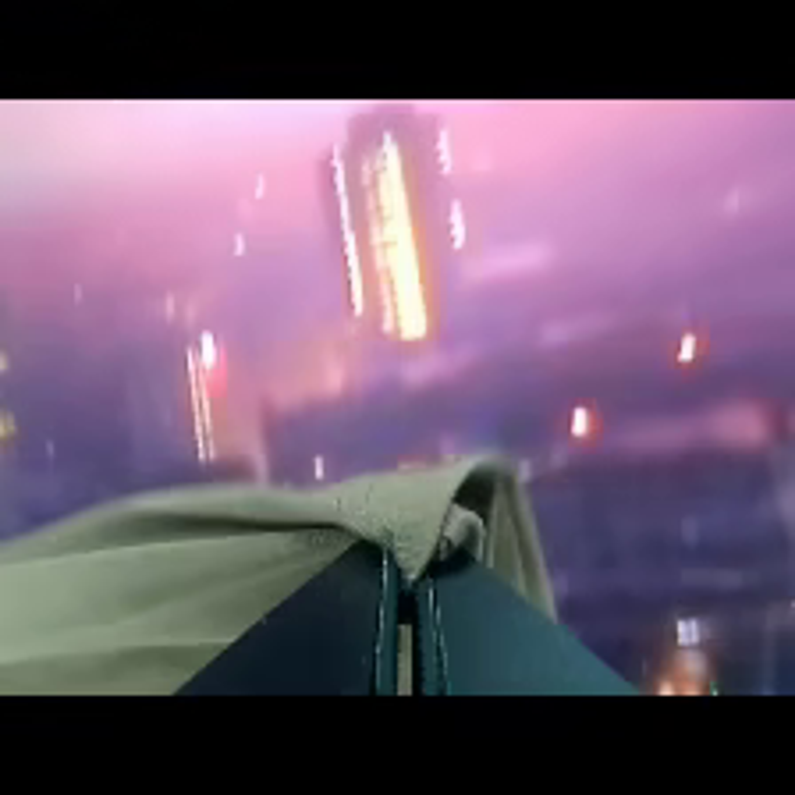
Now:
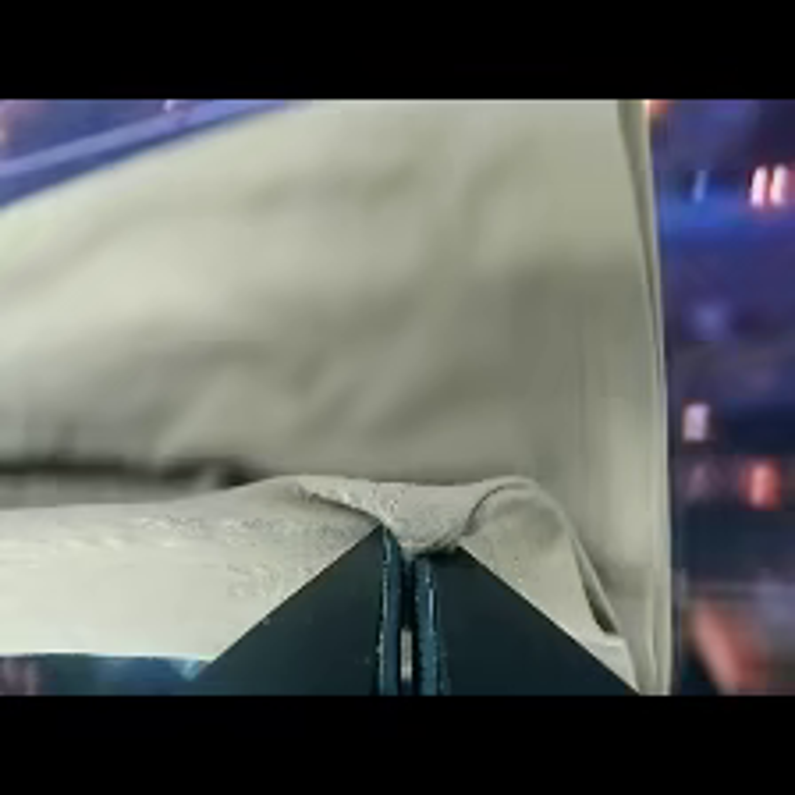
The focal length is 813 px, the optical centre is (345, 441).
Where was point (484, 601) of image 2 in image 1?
on the gripper
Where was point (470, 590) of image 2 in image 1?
on the gripper
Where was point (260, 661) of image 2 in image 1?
on the gripper
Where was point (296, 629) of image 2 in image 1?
on the gripper
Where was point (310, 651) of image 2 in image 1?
on the gripper
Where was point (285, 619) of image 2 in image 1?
on the gripper
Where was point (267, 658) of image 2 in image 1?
on the gripper
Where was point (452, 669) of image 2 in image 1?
on the gripper
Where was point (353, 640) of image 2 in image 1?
on the gripper
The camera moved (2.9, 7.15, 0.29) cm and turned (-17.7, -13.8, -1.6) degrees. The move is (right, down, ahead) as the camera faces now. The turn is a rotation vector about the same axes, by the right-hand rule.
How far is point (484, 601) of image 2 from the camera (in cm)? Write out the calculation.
Same point in image 1: it moves with the camera, so can't triangulate
Estimated depth ≈ 13.1 cm
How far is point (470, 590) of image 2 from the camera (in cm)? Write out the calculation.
Same point in image 1: it moves with the camera, so can't triangulate
Estimated depth ≈ 13.5 cm
